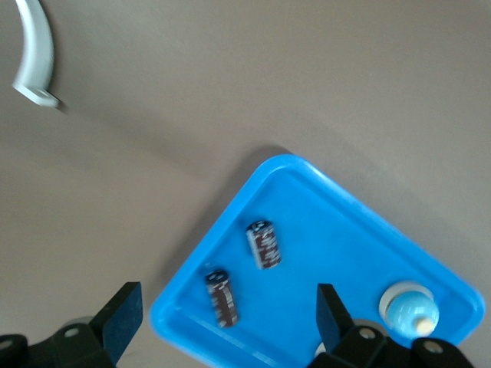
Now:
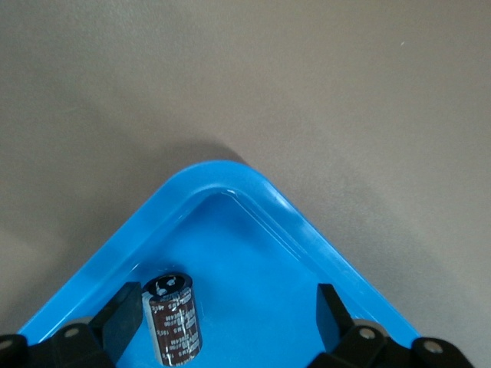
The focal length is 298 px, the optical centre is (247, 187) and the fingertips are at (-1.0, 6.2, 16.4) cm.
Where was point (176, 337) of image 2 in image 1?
[267, 252]
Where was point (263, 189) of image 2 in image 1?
[304, 166]
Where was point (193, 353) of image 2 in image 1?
[277, 261]
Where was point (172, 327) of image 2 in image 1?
[265, 246]
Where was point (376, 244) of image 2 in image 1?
[375, 189]
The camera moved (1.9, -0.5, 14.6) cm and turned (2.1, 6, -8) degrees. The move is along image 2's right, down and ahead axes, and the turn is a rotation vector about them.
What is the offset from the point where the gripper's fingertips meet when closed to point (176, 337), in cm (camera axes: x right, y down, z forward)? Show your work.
Same point in image 1: (267, 252)
Lens distortion: small
Corrected for the turn = (267, 252) rotated by (-2.1, -6, 8) degrees = (226, 264)
Disparity in y = 264 - 337 = -73 px
Pixels from centre = 264 - 187 = 77 px
Depth = (focal length × move down - pixels from centre × move ahead) / disparity = (298 × (-0.5) - 77 × 14.6) / (-73) = (-149 - 1124.2) / (-73) = -1273.2 / (-73) = 17.4 cm
Right of the camera ≈ -4.2 cm
Down from the camera ≈ 8.9 cm
From the fingertips = (right, down, depth) - fingertips = (-4.2, 8.9, 17.4) - (-1.0, 6.2, 16.4) = (-3.2, 2.7, 1.0) cm
Between the fingers? no
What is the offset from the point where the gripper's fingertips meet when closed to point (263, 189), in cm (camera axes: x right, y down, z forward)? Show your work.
Same point in image 1: (304, 166)
Lens distortion: small, but the shift is too small to rely on once the turn is undone
Depth by eye ≈ 14.8 cm
Right of the camera = (x - centre x) × depth / focal length = (263 - 247) × 14.8 / 298 = 0.8 cm
Down from the camera = (y - centre y) × depth / focal length = (189 - 187) × 14.8 / 298 = 0.1 cm
From the fingertips = (right, down, depth) - fingertips = (0.8, 0.1, 14.8) - (-1.0, 6.2, 16.4) = (1.8, -6.1, -1.6) cm
Between the fingers? no
